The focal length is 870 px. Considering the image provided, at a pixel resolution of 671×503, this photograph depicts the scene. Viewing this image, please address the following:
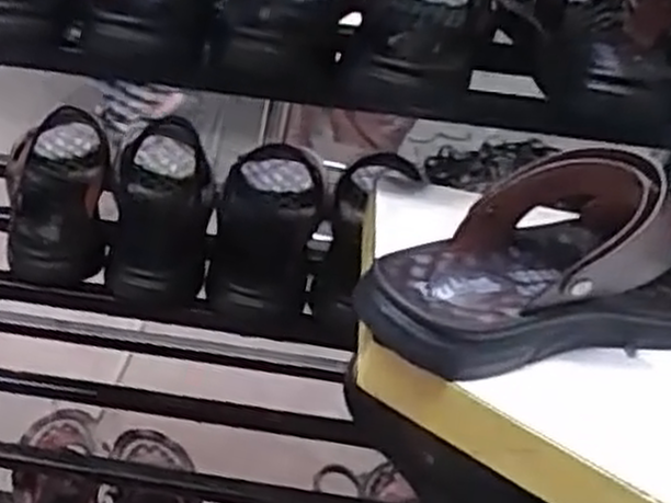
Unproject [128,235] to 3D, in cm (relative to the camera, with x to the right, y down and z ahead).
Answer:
(-19.6, -1.5, 80.3)

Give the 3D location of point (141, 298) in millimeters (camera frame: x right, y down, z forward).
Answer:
(-166, 41, 732)

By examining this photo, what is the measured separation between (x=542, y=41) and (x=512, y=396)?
335mm

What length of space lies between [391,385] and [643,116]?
0.280 m

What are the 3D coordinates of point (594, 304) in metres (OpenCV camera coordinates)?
(0.140, 0.029, 0.525)

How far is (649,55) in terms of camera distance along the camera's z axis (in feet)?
2.272

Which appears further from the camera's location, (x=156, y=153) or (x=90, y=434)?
(x=90, y=434)

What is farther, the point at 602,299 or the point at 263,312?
the point at 263,312

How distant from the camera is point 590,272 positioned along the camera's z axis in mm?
493

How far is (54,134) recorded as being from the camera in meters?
0.906

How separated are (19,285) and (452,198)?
37.3 cm

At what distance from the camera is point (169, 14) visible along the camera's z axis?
2.069 ft

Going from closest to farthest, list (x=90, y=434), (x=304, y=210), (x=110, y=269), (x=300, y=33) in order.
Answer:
(x=300, y=33) → (x=110, y=269) → (x=304, y=210) → (x=90, y=434)

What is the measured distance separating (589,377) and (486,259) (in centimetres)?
8.7

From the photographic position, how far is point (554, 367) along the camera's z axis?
0.526m

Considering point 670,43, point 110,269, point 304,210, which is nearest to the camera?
point 670,43

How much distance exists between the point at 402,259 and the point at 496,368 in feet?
0.268

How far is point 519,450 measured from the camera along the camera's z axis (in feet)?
1.584

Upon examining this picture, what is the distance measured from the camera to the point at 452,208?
25.49 inches

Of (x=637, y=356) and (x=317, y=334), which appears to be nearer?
(x=637, y=356)

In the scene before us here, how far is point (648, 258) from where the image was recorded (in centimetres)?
51.5

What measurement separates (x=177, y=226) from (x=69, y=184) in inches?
4.98

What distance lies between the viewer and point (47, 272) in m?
0.731
